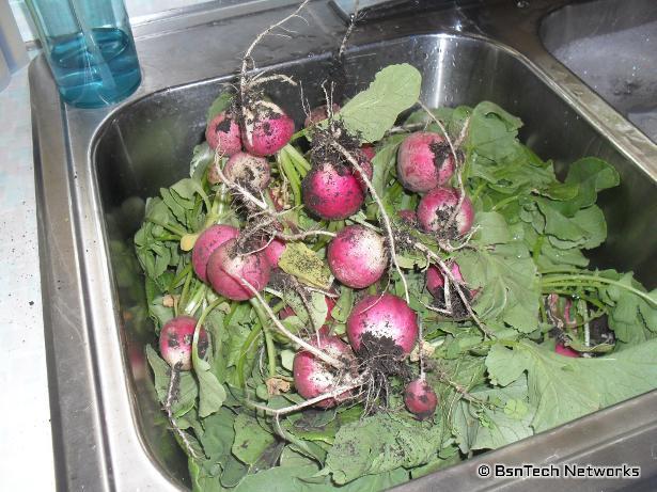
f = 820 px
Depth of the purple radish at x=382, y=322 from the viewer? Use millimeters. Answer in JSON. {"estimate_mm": 463}
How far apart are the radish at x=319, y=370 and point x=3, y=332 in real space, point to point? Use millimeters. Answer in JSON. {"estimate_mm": 200}
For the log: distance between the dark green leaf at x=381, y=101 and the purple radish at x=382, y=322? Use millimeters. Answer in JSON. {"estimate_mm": 137}
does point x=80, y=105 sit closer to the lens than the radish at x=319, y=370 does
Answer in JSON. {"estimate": false}
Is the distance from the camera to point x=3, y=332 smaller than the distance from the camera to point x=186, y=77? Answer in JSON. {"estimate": true}
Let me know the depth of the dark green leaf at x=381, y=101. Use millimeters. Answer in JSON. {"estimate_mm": 502}
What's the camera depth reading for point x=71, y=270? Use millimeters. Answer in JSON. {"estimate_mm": 484}
